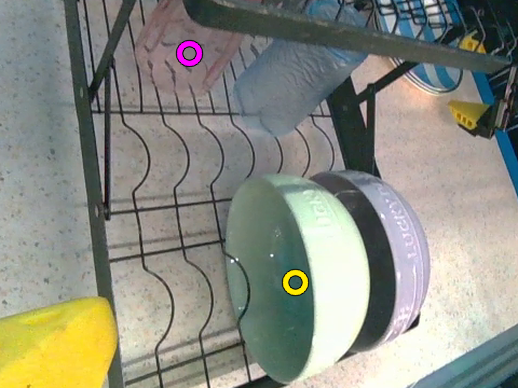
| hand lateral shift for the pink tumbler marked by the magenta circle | Left by 12.0 centimetres |
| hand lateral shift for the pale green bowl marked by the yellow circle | Left by 2.4 centimetres |
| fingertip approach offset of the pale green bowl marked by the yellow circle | 21.6 centimetres |
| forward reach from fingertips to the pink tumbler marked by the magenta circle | 31.1 centimetres |
